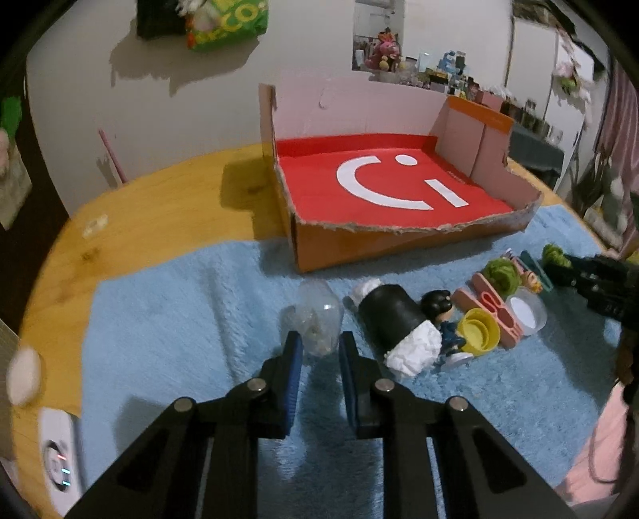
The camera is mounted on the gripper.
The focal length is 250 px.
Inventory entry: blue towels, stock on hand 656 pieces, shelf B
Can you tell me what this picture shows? A robot gripper points over a wooden table where a blue towel holds a cluster of small objects in front of an open cardboard box with a red inside.
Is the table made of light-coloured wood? Yes, it is.
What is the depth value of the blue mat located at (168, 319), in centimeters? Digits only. 14.8
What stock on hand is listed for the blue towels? 656 pieces
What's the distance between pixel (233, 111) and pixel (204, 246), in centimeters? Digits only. 101.9
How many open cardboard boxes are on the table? There is one open cardboard box on the table.
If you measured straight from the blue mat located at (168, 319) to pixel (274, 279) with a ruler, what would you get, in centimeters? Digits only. 8.4
